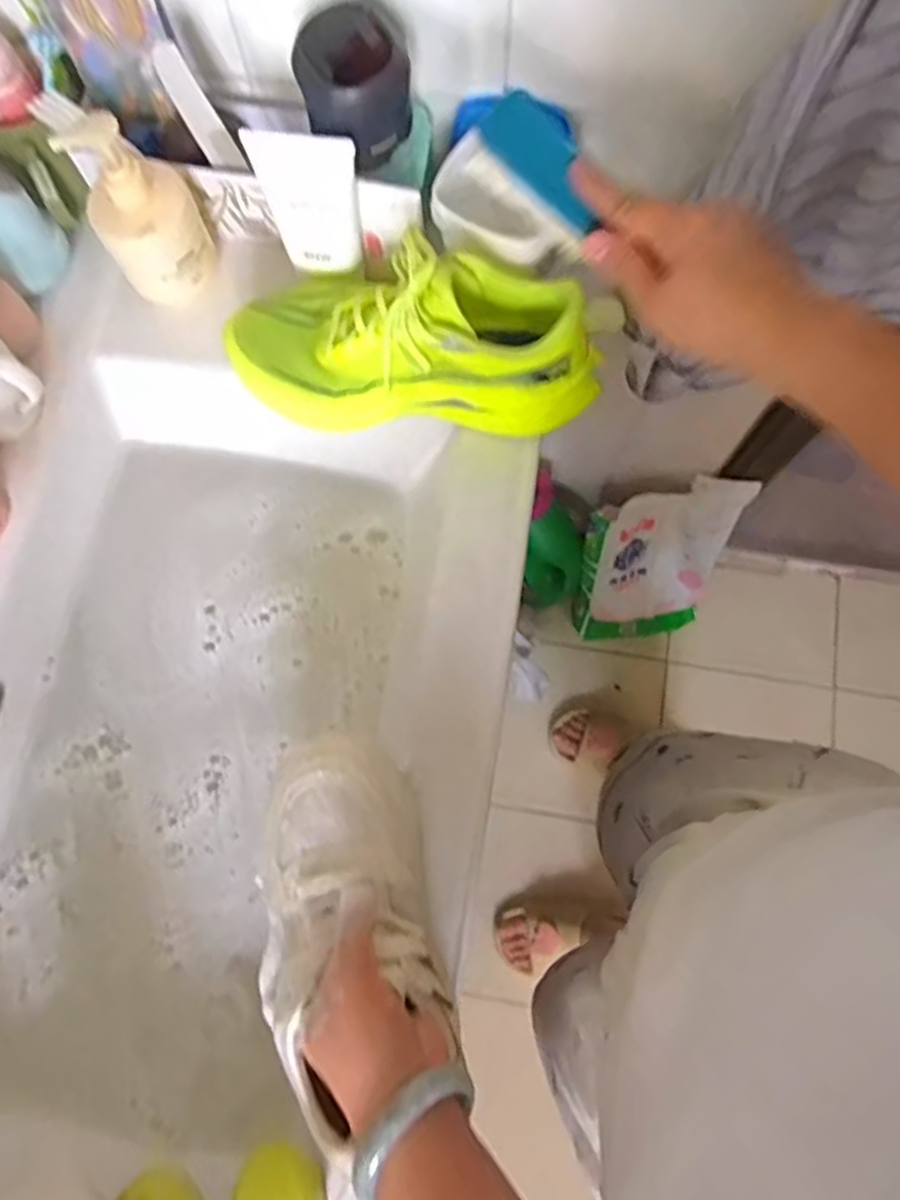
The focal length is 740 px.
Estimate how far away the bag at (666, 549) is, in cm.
121.8
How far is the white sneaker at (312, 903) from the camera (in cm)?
44.1
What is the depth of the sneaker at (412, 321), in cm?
54.2
